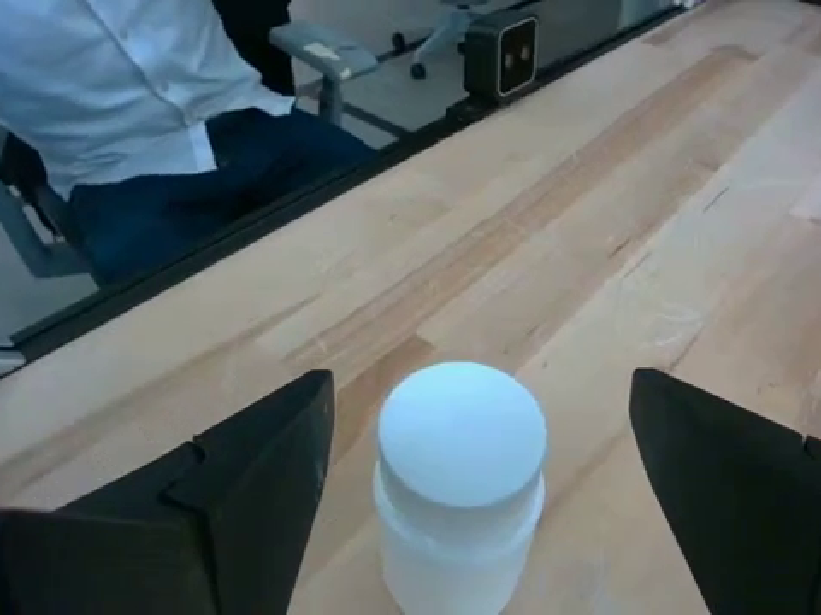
The bottle at (x=459, y=480) has a depth from the camera of 4.1 inches.
The lateral shift required before the jaws line up with the bottle at (x=459, y=480) is 0.3 inches left.
